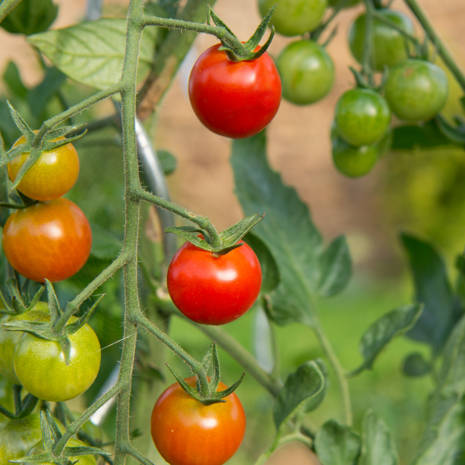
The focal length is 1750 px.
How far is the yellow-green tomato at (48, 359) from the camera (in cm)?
53.0
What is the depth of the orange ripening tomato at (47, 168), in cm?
53.6
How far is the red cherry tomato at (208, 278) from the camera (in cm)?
54.2
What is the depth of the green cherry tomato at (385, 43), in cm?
69.6
